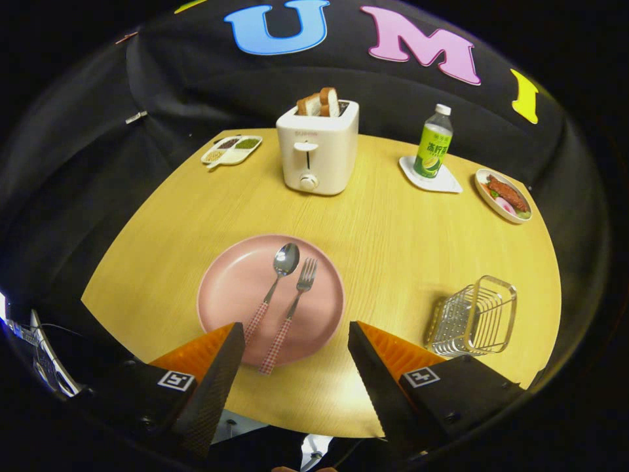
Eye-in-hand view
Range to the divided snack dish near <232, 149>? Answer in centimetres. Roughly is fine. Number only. 56
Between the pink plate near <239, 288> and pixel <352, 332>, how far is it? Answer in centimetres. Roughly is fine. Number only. 21
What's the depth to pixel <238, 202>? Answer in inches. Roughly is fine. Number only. 16
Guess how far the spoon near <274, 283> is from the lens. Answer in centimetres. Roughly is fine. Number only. 29
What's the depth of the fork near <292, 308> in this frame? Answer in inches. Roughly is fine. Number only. 11
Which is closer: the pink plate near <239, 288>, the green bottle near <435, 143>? pink plate
